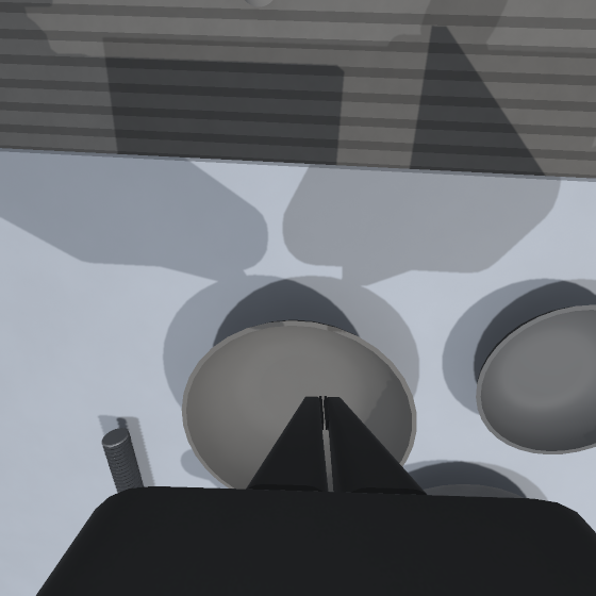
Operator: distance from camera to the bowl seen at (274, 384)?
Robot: 9.7 inches
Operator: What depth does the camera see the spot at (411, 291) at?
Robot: 8.6 inches
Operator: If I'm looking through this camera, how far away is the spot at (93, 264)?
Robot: 9.0 inches
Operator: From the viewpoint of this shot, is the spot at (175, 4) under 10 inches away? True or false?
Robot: false
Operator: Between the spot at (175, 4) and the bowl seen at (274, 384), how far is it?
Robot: 34.3 inches
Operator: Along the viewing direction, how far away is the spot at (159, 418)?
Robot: 10.7 inches
